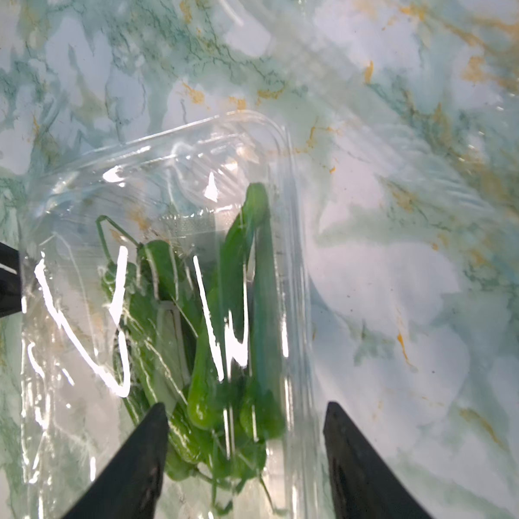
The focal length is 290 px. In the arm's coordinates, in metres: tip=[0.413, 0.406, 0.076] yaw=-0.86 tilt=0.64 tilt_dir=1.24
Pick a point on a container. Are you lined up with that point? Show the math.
Container: pixel (165, 312)
Going straight down, the gripper lands at: (276, 368)
Error right in the picture ≈ -0.047 m
Error up in the picture ≈ 0.028 m
Picture right, in the arm's axes = (cos(yaw), sin(yaw)) = (cos(-0.86), sin(-0.86)) = (0.652, -0.758)
Picture up, in the arm's axes = (-sin(yaw), cos(yaw)) = (0.758, 0.652)
Move = error right × picture right + error up × picture up = -0.047 × (0.652, -0.758) + 0.028 × (0.758, 0.652) = (-0.009, 0.054) m
Target = tip + move = (0.413, 0.406) + (-0.009, 0.054) = (0.404, 0.460) m
Distance to move = √((-0.009)² + 0.054²) = 0.055 m
Lined up (within 0.02 m)? 0.055 ≥ 0.02, so no
